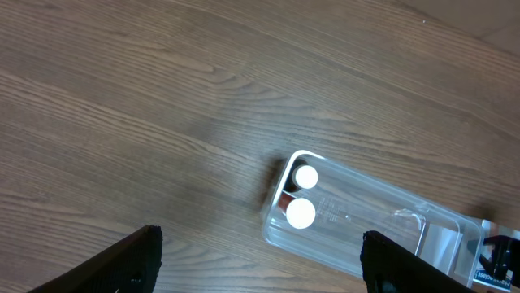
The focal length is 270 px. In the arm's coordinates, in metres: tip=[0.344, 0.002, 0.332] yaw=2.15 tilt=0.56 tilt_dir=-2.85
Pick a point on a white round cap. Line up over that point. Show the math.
White round cap: pixel (301, 212)
Going straight down, the gripper lands at: (223, 183)
Offset right in the picture: about 0.082 m
Offset up in the picture: about -0.024 m
Picture right, in the arm's axes = (cos(yaw), sin(yaw)) = (cos(2.15), sin(2.15)) = (-0.547, 0.837)
Picture up, in the arm's axes = (-sin(yaw), cos(yaw)) = (-0.837, -0.547)
Move = offset right * picture right + offset up * picture up = 0.082 * (-0.547, 0.837) + (-0.024) * (-0.837, -0.547) = (-0.025, 0.082) m
New position = tip + move = (0.344, 0.002) + (-0.025, 0.082) = (0.319, 0.084) m
Length of the move = sqrt((-0.025)^2 + 0.082^2) = 0.086 m
Lined up before the move (within 0.02 m)? 0.086 >= 0.02, so no
